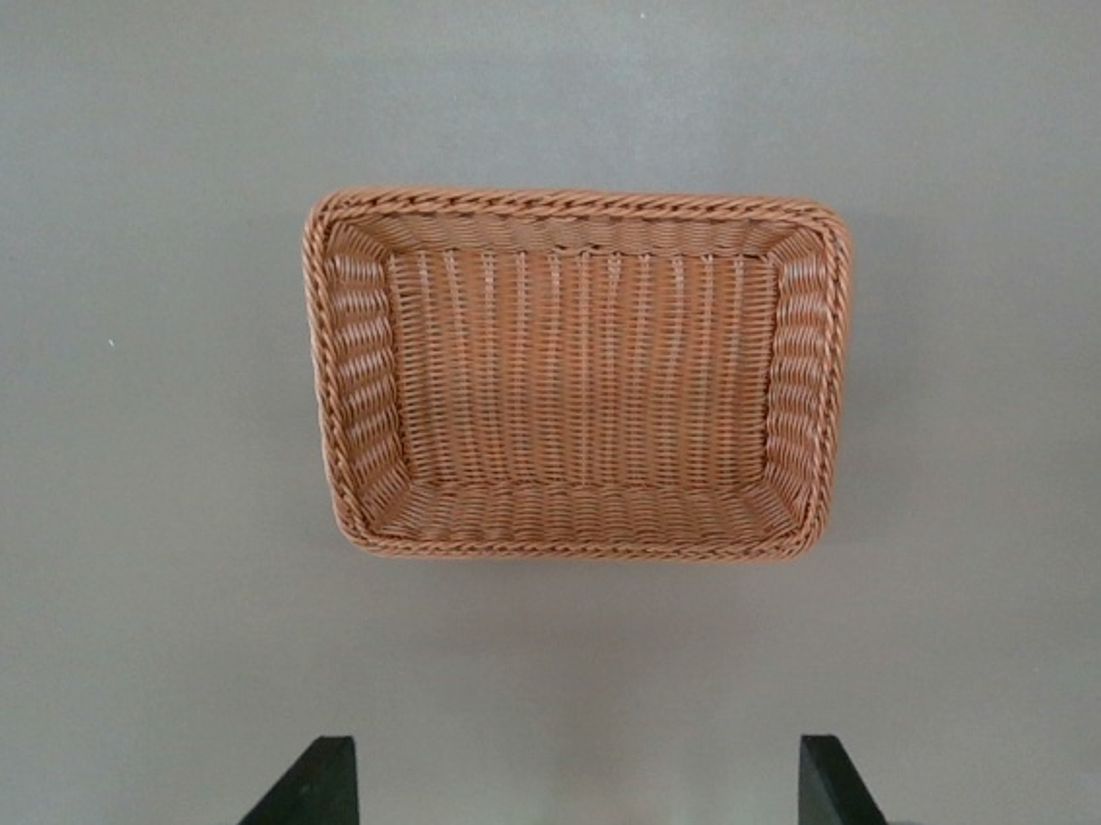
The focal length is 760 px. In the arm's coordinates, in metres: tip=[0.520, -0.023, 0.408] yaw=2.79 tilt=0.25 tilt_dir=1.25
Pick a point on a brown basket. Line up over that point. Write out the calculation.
Brown basket: pixel (567, 373)
Where the gripper would land: (605, 367)
Error right in the picture ≈ -0.028 m
Error up in the picture ≈ -0.003 m
Picture right, in the arm's axes = (cos(yaw), sin(yaw)) = (cos(2.79), sin(2.79)) = (-0.939, 0.344)
Picture up, in the arm's axes = (-sin(yaw), cos(yaw)) = (-0.344, -0.939)
Move = error right · picture right + error up · picture up = -0.028 · (-0.939, 0.344) + (-0.003) · (-0.344, -0.939) = (0.027, -0.007) m
Target = tip + move = (0.520, -0.023) + (0.027, -0.007) = (0.547, -0.030) m
Distance to move = √(0.027² + (-0.007)²) = 0.028 m
Already lined up (within 0.02 m)? 0.028 ≥ 0.02, so no
